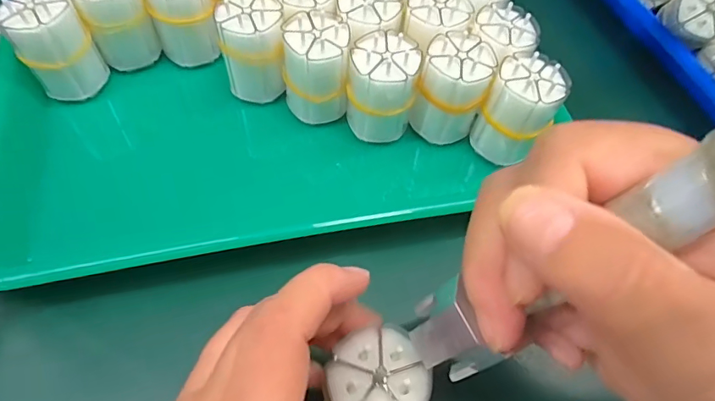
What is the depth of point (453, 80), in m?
0.265
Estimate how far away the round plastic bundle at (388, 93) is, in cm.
28.0
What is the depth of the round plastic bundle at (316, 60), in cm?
28.7
